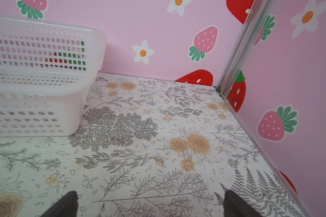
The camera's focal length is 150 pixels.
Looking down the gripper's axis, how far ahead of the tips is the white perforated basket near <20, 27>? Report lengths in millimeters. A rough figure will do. Still 309 mm.
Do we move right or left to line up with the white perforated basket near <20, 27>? Easy: left.
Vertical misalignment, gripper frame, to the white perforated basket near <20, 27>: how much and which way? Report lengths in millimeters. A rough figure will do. Offset is 101 mm up.
